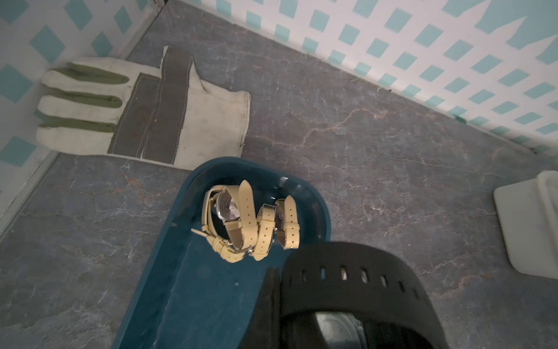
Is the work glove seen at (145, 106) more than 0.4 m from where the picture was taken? Nope.
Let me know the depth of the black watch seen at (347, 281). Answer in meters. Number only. 0.065
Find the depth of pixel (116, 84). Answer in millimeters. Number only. 269
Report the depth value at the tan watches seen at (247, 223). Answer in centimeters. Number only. 19.2
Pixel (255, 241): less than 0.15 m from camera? Nope.
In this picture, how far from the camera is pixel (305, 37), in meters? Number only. 0.389
